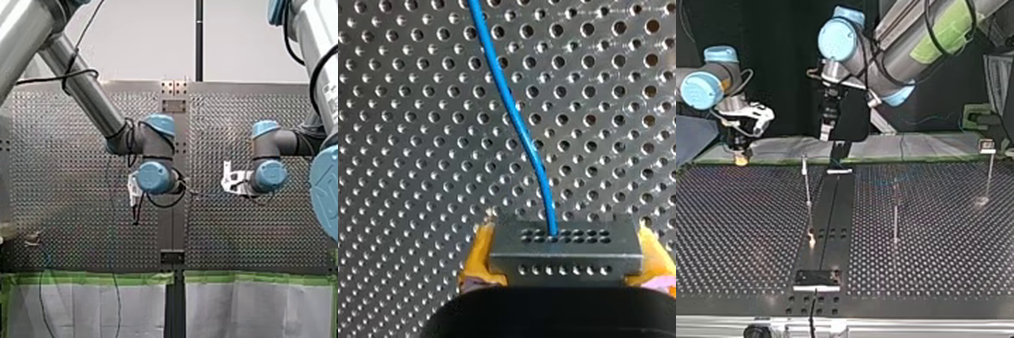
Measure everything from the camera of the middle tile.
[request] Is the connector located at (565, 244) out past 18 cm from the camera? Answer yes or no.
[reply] no
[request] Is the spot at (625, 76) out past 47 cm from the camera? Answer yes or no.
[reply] no
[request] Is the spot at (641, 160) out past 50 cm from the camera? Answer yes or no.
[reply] no
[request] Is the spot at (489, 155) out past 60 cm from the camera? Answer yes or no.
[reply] no
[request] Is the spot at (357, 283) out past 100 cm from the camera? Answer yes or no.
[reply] no
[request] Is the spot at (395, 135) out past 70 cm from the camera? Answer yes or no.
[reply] no
